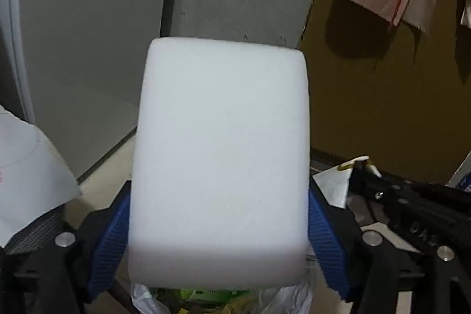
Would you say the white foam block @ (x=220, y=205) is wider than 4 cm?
yes

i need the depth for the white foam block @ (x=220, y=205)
9.6 cm

